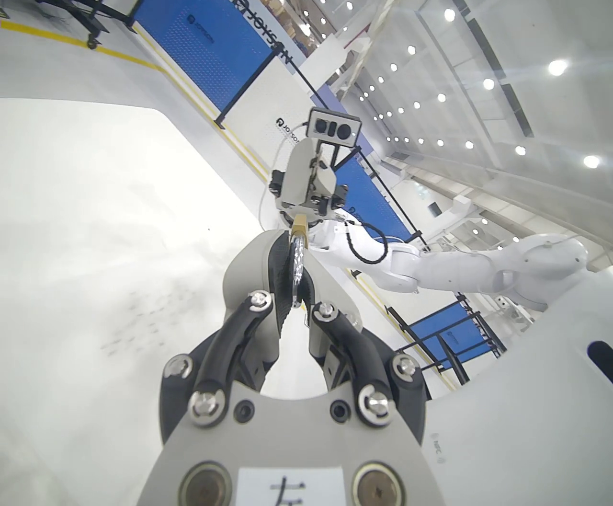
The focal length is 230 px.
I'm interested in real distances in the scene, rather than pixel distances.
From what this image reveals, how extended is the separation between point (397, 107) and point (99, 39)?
23.931ft

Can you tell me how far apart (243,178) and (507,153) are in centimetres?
639.2

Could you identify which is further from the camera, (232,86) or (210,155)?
(232,86)

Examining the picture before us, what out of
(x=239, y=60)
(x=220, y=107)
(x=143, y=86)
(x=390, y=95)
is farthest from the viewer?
(x=390, y=95)

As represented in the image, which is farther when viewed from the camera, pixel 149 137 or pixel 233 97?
pixel 233 97

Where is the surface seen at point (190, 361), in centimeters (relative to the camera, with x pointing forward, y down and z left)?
(7.5, 3.6, 3.6)

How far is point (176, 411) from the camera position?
63mm

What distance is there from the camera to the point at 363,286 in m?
3.926

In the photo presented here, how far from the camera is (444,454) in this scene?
28.5cm

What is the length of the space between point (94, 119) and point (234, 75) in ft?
9.207

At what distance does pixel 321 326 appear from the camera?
84 millimetres

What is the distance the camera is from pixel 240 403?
0.204 ft

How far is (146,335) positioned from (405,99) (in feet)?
27.211

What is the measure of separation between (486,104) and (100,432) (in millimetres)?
7303

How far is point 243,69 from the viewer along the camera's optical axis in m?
2.490

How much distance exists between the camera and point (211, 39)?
7.705ft

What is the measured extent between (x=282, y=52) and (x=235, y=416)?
10.601 feet

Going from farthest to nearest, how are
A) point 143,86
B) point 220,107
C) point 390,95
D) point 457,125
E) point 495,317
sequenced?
1. point 390,95
2. point 457,125
3. point 495,317
4. point 220,107
5. point 143,86

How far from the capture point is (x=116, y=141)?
404 mm

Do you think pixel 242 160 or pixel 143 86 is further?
pixel 242 160

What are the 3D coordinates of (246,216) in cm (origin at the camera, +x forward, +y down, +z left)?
(65.7, -10.6, 14.8)

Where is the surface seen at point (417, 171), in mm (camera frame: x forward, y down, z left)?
(6950, -2536, -3659)

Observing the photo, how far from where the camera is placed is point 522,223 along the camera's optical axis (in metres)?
5.038
